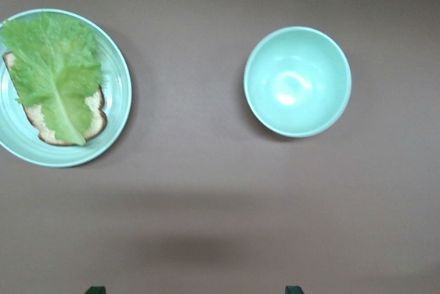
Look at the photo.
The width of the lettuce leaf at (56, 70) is 4.4 in.
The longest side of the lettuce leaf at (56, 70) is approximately 6.7 in.
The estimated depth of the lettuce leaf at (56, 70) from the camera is 14.8 in.
